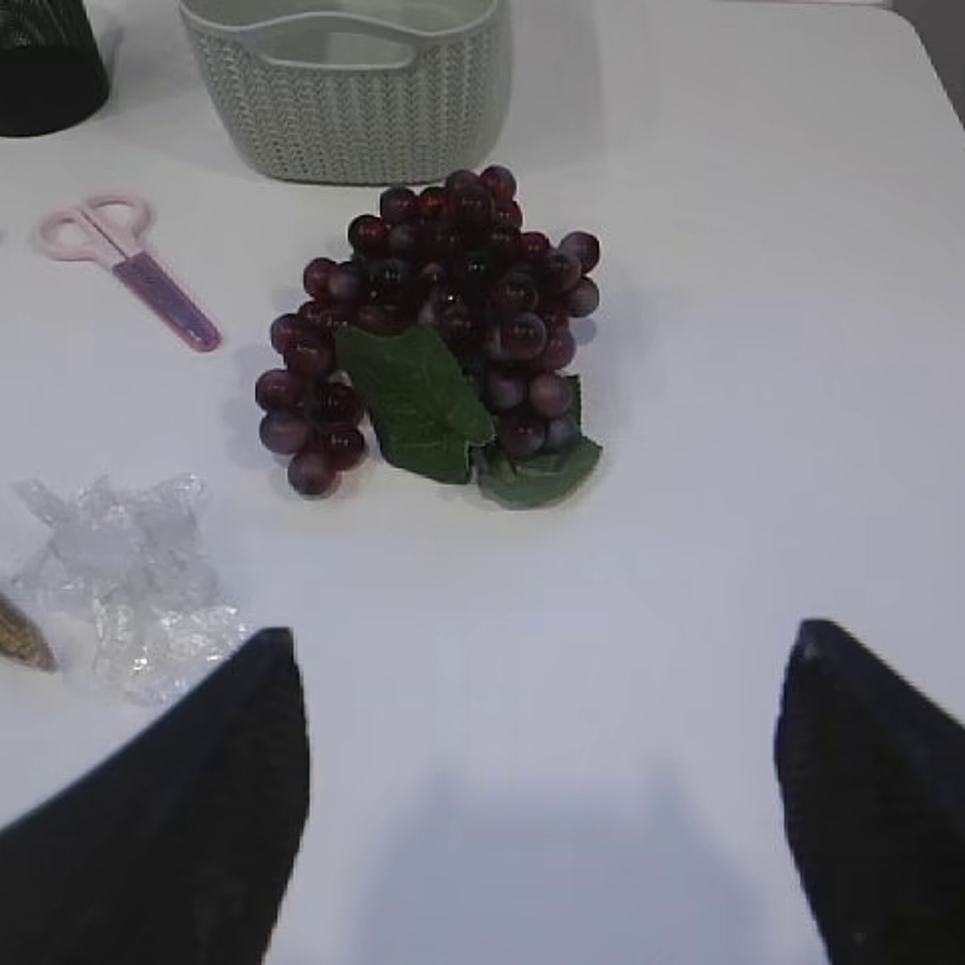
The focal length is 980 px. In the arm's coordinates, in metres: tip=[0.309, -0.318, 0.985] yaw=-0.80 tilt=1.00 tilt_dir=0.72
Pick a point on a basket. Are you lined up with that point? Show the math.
Basket: at (350, 91)
Where the gripper would land if it went straight down: (478, 913)
Error right in the picture ≈ -0.068 m
Error up in the picture ≈ 0.348 m
Picture right, in the arm's axes = (cos(yaw), sin(yaw)) = (cos(-0.80), sin(-0.80)) = (0.697, -0.717)
Picture up, in the arm's axes = (-sin(yaw), cos(yaw)) = (0.717, 0.697)
Move = error right × picture right + error up × picture up = -0.068 × (0.697, -0.717) + 0.348 × (0.717, 0.697) = (0.202, 0.291) m
Target = tip + move = (0.309, -0.318) + (0.202, 0.291) = (0.511, -0.027) m
Distance to move = √(0.202² + 0.291²) = 0.354 m
Lined up (within 0.02 m)? 0.354 ≥ 0.02, so no
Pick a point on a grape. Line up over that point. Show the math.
Grape: at (284, 431)
Where the gripper would land if it went straight down: (478, 913)
Error right in the picture ≈ -0.079 m
Error up in the picture ≈ 0.170 m
Picture right, in the arm's axes = (cos(yaw), sin(yaw)) = (cos(-0.80), sin(-0.80)) = (0.697, -0.717)
Picture up, in the arm's axes = (-sin(yaw), cos(yaw)) = (0.717, 0.697)
Move = error right × picture right + error up × picture up = -0.079 × (0.697, -0.717) + 0.170 × (0.717, 0.697) = (0.067, 0.175) m
Target = tip + move = (0.309, -0.318) + (0.067, 0.175) = (0.376, -0.143) m
Distance to move = √(0.067² + 0.175²) = 0.187 m
Lined up already (within 0.02 m)? 0.187 ≥ 0.02, so no
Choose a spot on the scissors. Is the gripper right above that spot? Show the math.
Scissors: at (113, 242)
Where the gripper would land if it went straight down: (478, 913)
Error right in the picture ≈ -0.180 m
Error up in the picture ≈ 0.301 m
Picture right, in the arm's axes = (cos(yaw), sin(yaw)) = (cos(-0.80), sin(-0.80)) = (0.697, -0.717)
Picture up, in the arm's axes = (-sin(yaw), cos(yaw)) = (0.717, 0.697)
Move = error right × picture right + error up × picture up = -0.180 × (0.697, -0.717) + 0.301 × (0.717, 0.697) = (0.090, 0.339) m
Target = tip + move = (0.309, -0.318) + (0.090, 0.339) = (0.399, 0.021) m
Distance to move = √(0.090² + 0.339²) = 0.351 m
Lined up (within 0.02 m)? 0.351 ≥ 0.02, so no
